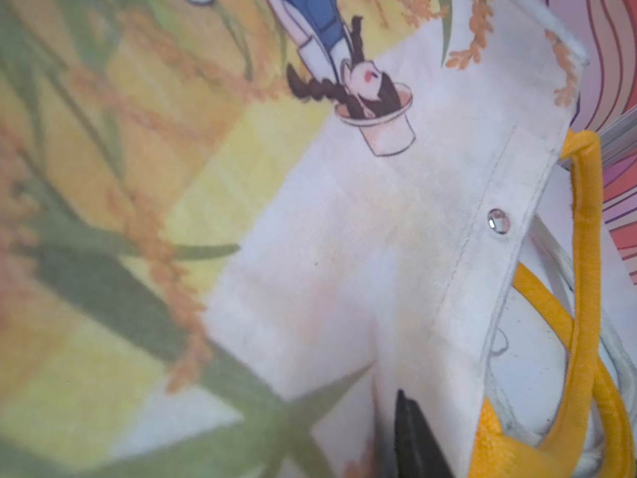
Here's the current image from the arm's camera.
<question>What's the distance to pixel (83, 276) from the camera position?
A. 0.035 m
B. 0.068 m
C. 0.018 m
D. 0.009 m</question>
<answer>B.</answer>
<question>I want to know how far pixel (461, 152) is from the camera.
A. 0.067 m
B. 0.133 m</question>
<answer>B.</answer>
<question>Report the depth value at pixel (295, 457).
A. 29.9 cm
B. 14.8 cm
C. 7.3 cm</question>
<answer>C.</answer>
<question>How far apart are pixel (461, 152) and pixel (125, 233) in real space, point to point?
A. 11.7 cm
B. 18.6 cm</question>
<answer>A.</answer>
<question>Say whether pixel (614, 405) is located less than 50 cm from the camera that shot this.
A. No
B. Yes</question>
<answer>B.</answer>
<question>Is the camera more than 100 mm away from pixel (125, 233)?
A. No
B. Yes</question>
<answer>A.</answer>
